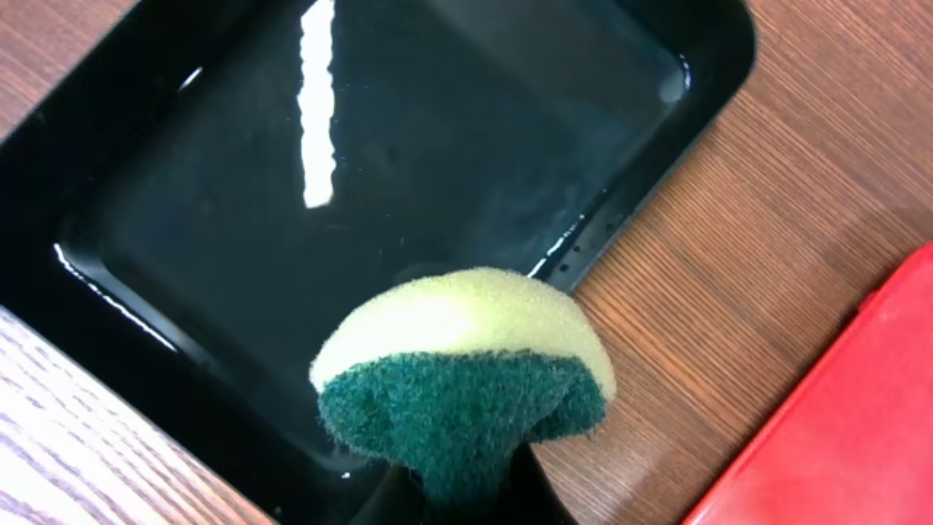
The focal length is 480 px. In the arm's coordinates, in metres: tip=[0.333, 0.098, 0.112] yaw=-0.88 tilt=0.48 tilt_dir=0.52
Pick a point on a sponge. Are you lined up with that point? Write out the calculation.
Sponge: at (461, 365)
Where the gripper would land: (440, 341)
Error right in the picture ≈ -0.003 m
Error up in the picture ≈ 0.021 m (as if seen from straight overhead; perspective puts the point's pixel below the landing spot)
Picture right, in the arm's axes = (cos(yaw), sin(yaw)) = (cos(-0.88), sin(-0.88)) = (0.637, -0.771)
Picture up, in the arm's axes = (-sin(yaw), cos(yaw)) = (0.771, 0.637)
Move = error right * picture right + error up * picture up = -0.003 * (0.637, -0.771) + 0.021 * (0.771, 0.637) = (0.014, 0.016) m
New position = tip + move = (0.333, 0.098) + (0.014, 0.016) = (0.347, 0.114) m
Distance to move = sqrt(0.014^2 + 0.016^2) = 0.021 m
Lined up (within 0.02 m)? 0.021 >= 0.02, so no
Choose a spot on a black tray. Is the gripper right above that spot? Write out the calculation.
Black tray: at (439, 131)
Where the gripper would land: (440, 341)
Error right in the picture ≈ -0.003 m
Error up in the picture ≈ 0.096 m
Picture right, in the arm's axes = (cos(yaw), sin(yaw)) = (cos(-0.88), sin(-0.88)) = (0.637, -0.771)
Picture up, in the arm's axes = (-sin(yaw), cos(yaw)) = (0.771, 0.637)
Move = error right * picture right + error up * picture up = -0.003 * (0.637, -0.771) + 0.096 * (0.771, 0.637) = (0.072, 0.063) m
New position = tip + move = (0.333, 0.098) + (0.072, 0.063) = (0.405, 0.161) m
Distance to move = sqrt(0.072^2 + 0.063^2) = 0.096 m
Lined up (within 0.02 m)? 0.096 >= 0.02, so no
